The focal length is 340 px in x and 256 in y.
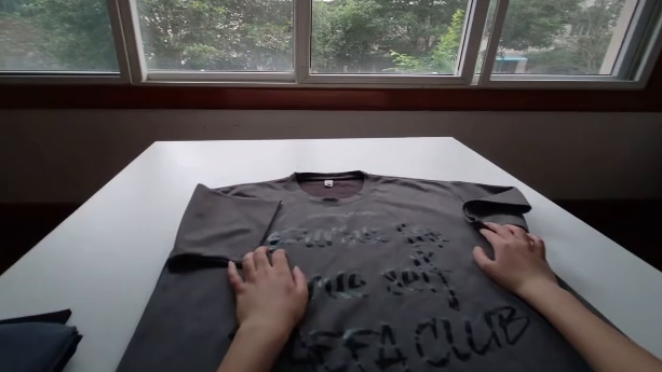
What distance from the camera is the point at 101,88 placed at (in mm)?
1286

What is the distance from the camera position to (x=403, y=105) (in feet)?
5.243

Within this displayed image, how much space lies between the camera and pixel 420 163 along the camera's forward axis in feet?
2.806

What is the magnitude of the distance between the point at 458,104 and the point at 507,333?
140.8 centimetres

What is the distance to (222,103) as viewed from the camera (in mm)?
1347

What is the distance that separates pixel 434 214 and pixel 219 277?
0.384 meters

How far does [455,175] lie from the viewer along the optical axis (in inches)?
31.16

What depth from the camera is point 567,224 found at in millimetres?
645

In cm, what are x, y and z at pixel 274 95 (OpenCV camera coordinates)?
(-24.1, -50.5, 135.1)

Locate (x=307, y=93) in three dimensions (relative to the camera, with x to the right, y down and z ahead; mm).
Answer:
(-99, -518, 1366)

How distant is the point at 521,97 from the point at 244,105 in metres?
1.342

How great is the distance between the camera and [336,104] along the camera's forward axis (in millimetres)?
1477

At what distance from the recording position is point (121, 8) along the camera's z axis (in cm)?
105.1

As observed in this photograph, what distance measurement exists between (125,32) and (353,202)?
1287mm

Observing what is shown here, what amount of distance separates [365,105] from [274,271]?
123.9 cm

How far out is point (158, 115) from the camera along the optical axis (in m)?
1.374

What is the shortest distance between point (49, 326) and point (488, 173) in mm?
796

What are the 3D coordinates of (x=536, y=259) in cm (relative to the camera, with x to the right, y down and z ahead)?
(27.7, 12.1, 53.0)
